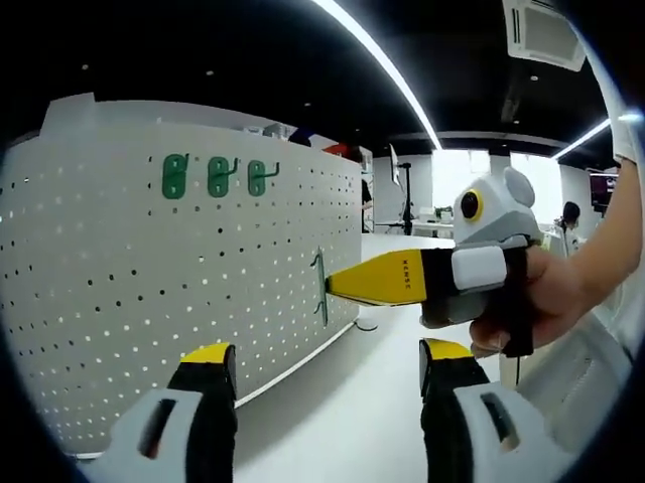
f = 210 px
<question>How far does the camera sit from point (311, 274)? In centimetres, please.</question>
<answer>roughly 34.8 cm</answer>
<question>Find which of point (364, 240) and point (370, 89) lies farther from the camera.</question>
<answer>point (370, 89)</answer>
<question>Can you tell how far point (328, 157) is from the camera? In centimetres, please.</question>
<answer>roughly 35.0 cm</answer>
